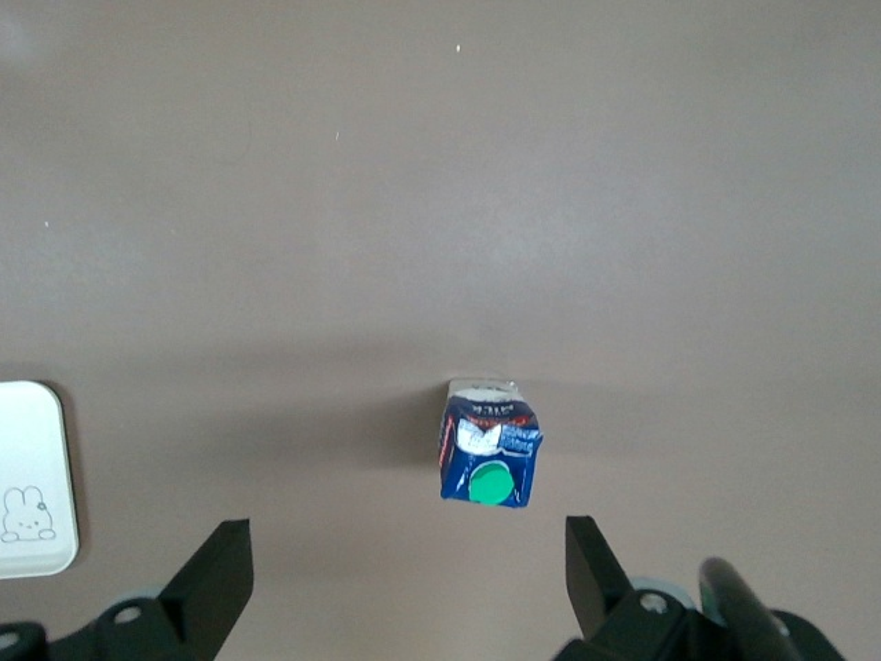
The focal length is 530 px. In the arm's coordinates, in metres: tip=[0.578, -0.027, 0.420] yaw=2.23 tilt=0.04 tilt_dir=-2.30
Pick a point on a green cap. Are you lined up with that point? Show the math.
Green cap: at (490, 488)
Spot straight below the gripper: (433, 356)
Gap right in the image ≈ 0.046 m
Gap up in the image ≈ -0.076 m
Image right, in the arm's axes = (cos(yaw), sin(yaw)) = (cos(2.23), sin(2.23)) = (-0.612, 0.790)
Image up, in the arm's axes = (-sin(yaw), cos(yaw)) = (-0.790, -0.612)
Move = gap right × image right + gap up × image up = 0.046 × (-0.612, 0.790) + (-0.076) × (-0.790, -0.612) = (0.032, 0.083) m
New position = tip + move = (0.578, -0.027) + (0.032, 0.083) = (0.610, 0.056) m
Length of the move = √(0.032² + 0.083²) = 0.089 m
Lined up (within 0.02 m)? 0.089 ≥ 0.02, so no
